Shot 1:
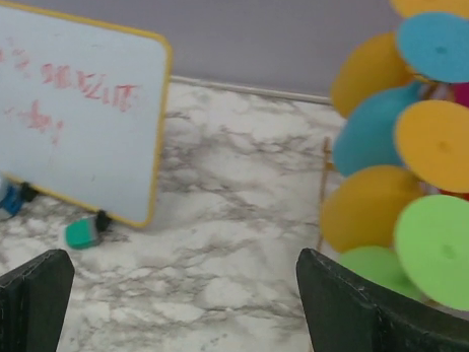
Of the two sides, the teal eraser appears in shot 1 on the left.
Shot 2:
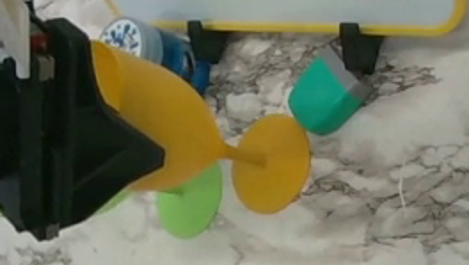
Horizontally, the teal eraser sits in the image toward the right.
